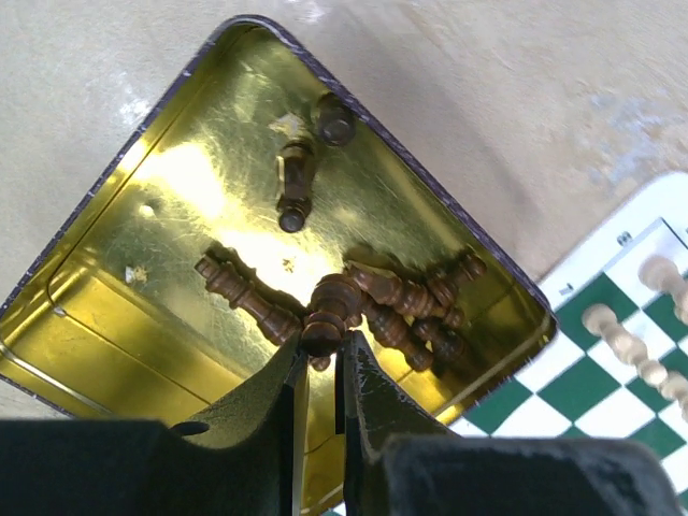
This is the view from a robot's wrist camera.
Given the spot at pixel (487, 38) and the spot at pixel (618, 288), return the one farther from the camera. The spot at pixel (618, 288) is the farther one.
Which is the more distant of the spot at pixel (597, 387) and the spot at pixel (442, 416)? That would be the spot at pixel (597, 387).
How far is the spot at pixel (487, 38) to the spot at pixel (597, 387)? About 20.3 centimeters apart.
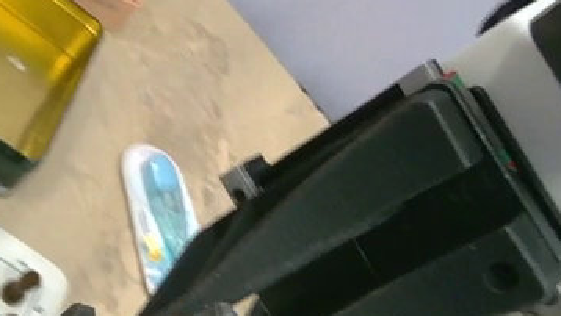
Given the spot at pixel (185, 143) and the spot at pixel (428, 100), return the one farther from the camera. The spot at pixel (185, 143) is the farther one.
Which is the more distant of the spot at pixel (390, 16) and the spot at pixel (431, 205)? That would be the spot at pixel (390, 16).
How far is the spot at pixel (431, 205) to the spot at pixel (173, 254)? About 40.3 centimeters apart.
